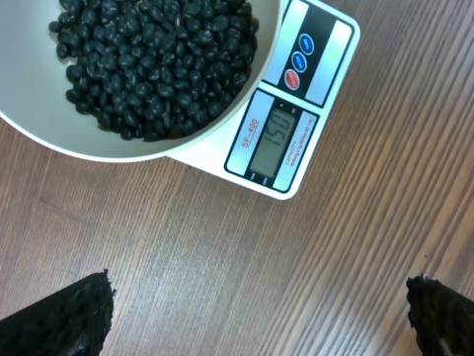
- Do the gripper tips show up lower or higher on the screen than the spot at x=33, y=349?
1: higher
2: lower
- 1
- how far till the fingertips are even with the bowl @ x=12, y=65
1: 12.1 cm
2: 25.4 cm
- 1
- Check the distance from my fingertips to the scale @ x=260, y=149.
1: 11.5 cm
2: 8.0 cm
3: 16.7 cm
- 3
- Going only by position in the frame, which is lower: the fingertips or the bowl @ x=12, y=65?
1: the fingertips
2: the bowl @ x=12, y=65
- 1
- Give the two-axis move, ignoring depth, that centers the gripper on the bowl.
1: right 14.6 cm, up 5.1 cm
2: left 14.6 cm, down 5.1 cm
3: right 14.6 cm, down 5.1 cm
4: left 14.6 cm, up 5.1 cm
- 4
